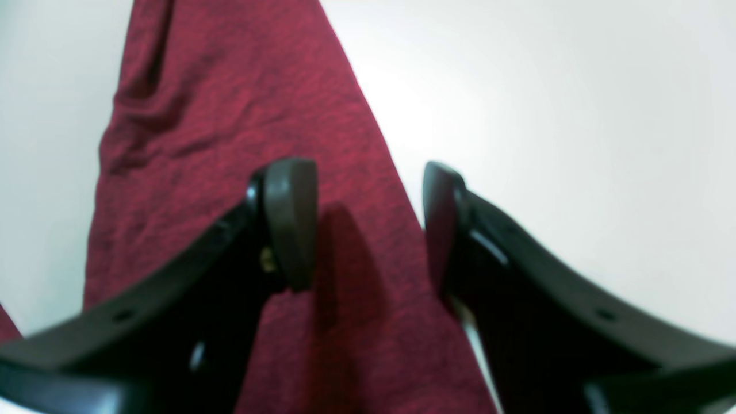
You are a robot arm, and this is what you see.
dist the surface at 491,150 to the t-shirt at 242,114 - 12.1 centimetres
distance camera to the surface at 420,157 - 12.4 centimetres
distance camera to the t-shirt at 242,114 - 16.1 centimetres
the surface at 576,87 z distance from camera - 11.7 centimetres
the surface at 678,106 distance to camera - 10.8 centimetres
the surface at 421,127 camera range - 12.7 centimetres
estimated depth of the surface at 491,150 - 11.8 centimetres
